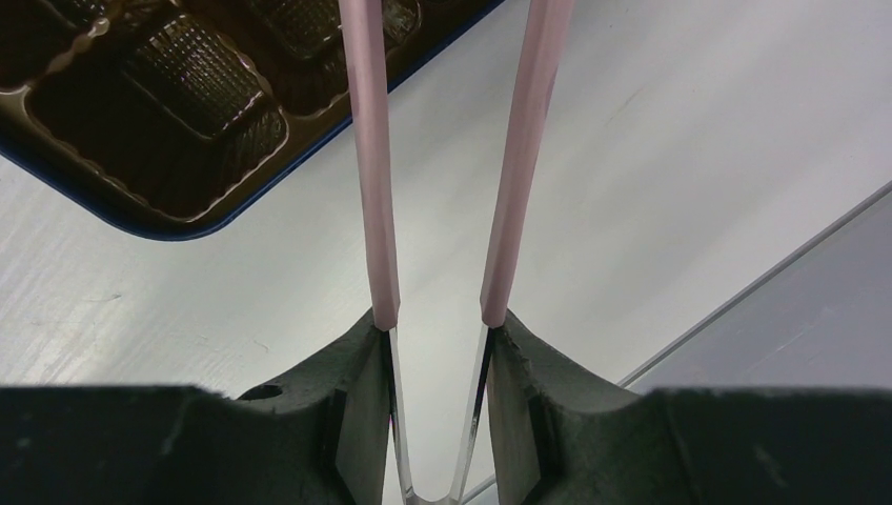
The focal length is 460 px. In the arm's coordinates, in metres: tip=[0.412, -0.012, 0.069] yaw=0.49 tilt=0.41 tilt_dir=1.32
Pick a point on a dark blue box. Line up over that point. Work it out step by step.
Dark blue box: pixel (159, 225)
Spot straight below the gripper: (401, 218)
Error right in the picture ≈ -0.073 m
Error up in the picture ≈ 0.039 m
Picture right, in the arm's axes = (cos(yaw), sin(yaw)) = (cos(0.49), sin(0.49)) = (0.882, 0.471)
Picture up, in the arm's axes = (-sin(yaw), cos(yaw)) = (-0.471, 0.882)
Move = error right × picture right + error up × picture up = -0.073 × (0.882, 0.471) + 0.039 × (-0.471, 0.882) = (-0.083, 0.000) m
Goal = tip + move = (0.412, -0.012) + (-0.083, 0.000) = (0.329, -0.012) m
Distance to move = √((-0.083)² + 0.000²) = 0.083 m
Already lined up (within 0.02 m)? 0.083 ≥ 0.02, so no
